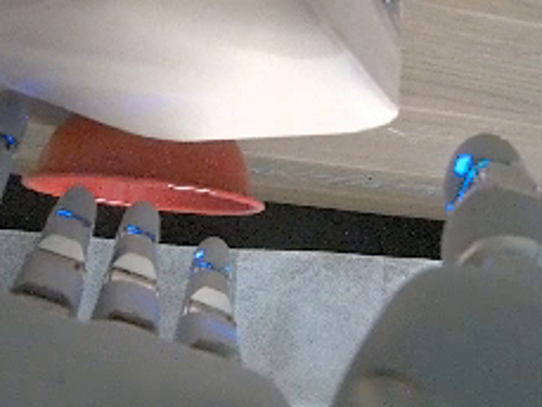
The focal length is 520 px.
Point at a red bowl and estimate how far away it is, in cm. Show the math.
Pixel: (176, 173)
Endpoints: (43, 152), (246, 184)
Span in the image = sqrt((246 - 43)^2 + (184 - 152)^2) = 206 px
True span ≈ 12.1 cm
Distance = focal length * true span / span in the image = 520 * 12.1 / 206 = 30.5 cm
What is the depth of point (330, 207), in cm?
78.6
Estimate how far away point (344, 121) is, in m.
0.15
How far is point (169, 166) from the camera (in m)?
0.29
